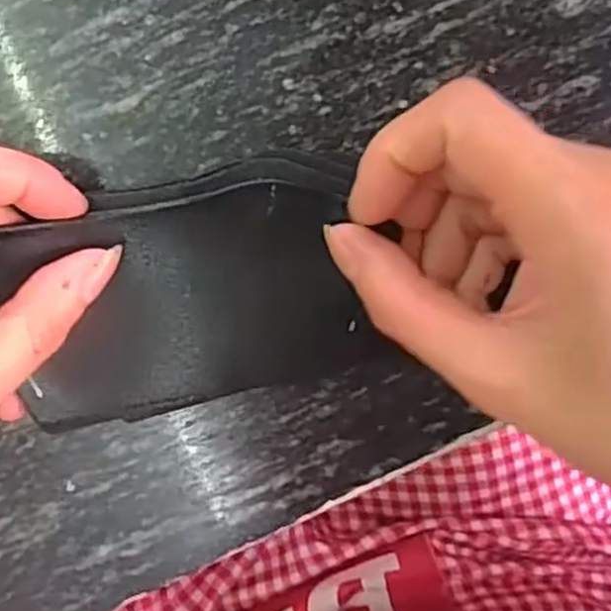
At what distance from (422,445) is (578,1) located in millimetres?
146

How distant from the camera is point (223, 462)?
0.789ft

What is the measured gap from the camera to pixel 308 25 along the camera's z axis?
0.716 ft

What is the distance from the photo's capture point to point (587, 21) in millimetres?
224

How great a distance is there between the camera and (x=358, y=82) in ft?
0.731

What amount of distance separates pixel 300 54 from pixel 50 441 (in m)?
0.142

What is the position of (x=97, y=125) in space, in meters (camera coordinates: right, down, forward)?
(-0.064, -0.056, 0.219)

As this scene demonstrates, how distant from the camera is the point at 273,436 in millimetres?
240

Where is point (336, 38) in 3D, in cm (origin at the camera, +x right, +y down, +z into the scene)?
(1.0, -8.3, 22.0)

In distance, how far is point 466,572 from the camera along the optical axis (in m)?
0.356

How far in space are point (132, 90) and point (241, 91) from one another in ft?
0.111

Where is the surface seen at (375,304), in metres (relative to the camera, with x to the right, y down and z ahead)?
(0.018, -0.001, 0.203)

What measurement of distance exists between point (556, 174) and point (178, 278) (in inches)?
4.57

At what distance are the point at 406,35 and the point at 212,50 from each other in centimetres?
6.0

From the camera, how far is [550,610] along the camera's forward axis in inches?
14.11

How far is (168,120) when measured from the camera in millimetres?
221

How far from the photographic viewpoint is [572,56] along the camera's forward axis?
226 millimetres

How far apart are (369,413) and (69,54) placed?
145mm
